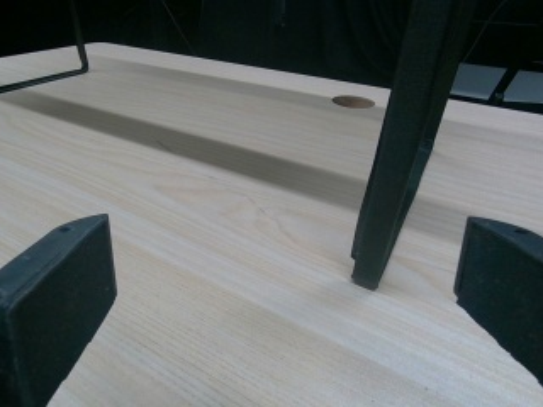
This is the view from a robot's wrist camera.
> depth of pixel (x=370, y=333)
In cm, please. Roughly is fine.
6 cm.
> depth of pixel (x=416, y=109)
In cm, please. Roughly is fine.
5 cm.
> depth of pixel (x=206, y=133)
In cm, please. Roughly is fine.
14 cm.
